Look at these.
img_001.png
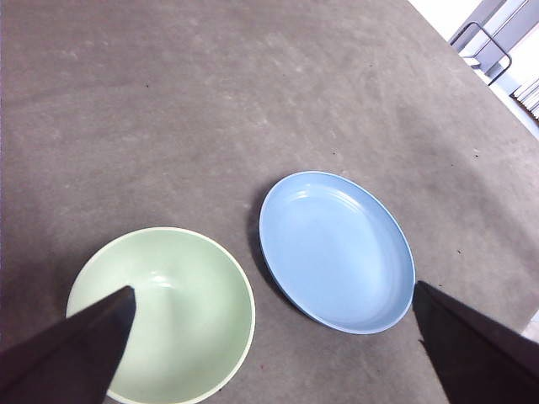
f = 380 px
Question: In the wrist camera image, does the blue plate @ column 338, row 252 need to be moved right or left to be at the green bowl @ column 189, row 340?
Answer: left

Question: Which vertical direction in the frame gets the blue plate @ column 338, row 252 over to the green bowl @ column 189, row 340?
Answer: down

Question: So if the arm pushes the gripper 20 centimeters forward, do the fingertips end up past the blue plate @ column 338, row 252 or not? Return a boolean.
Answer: False

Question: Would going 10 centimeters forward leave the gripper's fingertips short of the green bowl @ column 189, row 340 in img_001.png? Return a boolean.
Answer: True

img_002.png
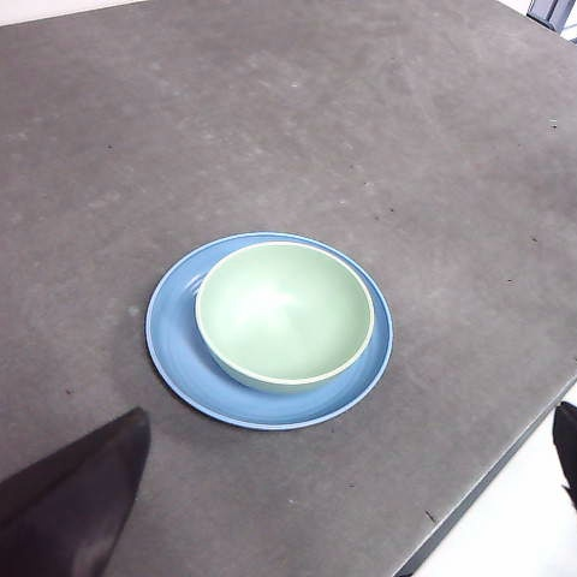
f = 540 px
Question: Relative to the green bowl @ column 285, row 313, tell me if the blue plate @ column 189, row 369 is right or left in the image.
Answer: left

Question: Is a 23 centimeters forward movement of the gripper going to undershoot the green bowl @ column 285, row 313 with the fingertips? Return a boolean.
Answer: True

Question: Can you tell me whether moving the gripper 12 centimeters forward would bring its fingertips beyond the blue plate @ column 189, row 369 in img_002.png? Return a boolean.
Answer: False

